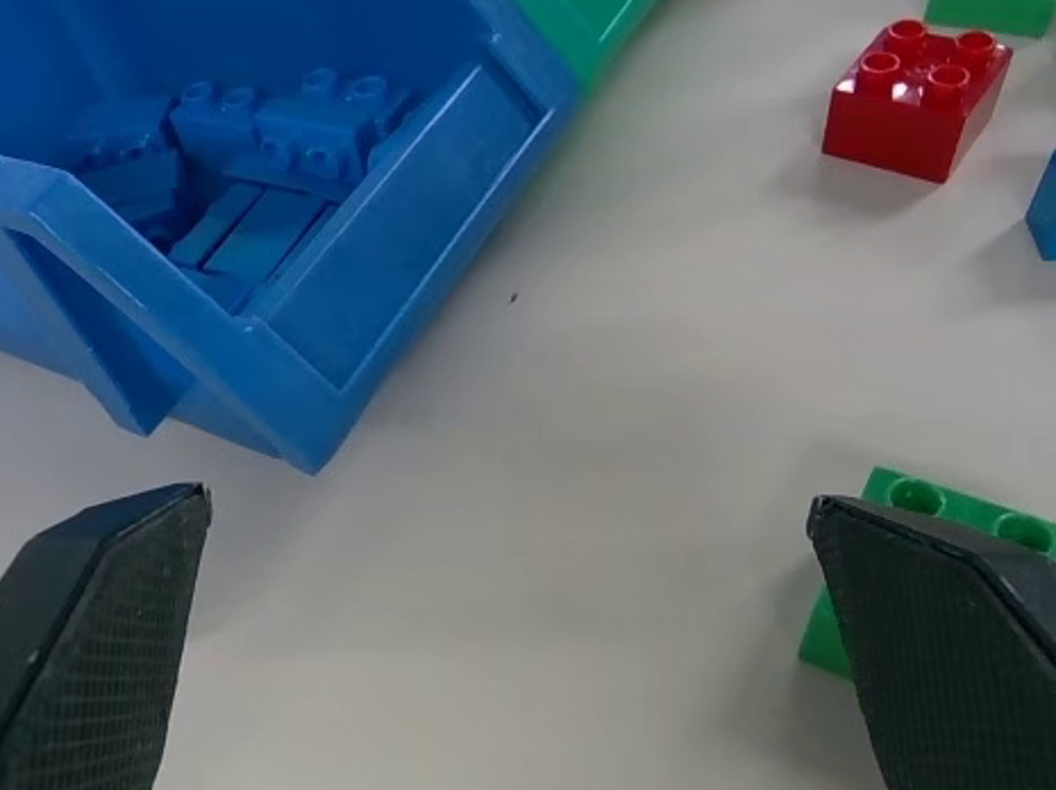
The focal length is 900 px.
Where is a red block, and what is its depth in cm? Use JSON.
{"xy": [914, 103], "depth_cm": 21.2}
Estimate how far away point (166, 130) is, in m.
0.254
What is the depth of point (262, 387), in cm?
16.4
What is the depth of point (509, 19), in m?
0.206
